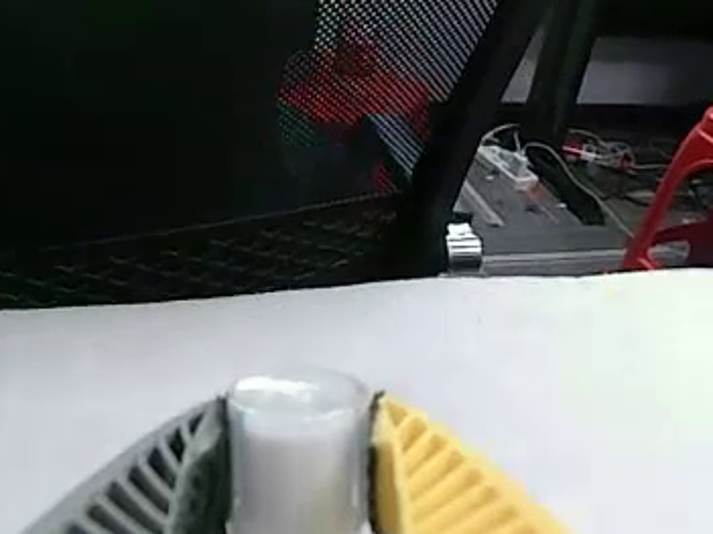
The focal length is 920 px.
What's the distance to pixel 356,242 from the camera position?
(1) 1009 mm
(2) 1560 mm
(3) 652 mm
Answer: 3
Need depth of pixel 171,352 from the camera.
(1) 176 mm
(2) 386 mm
Answer: 2
Who's closer to the camera, pixel 13,340 or pixel 586,96?
(1) pixel 13,340
(2) pixel 586,96
Answer: 1
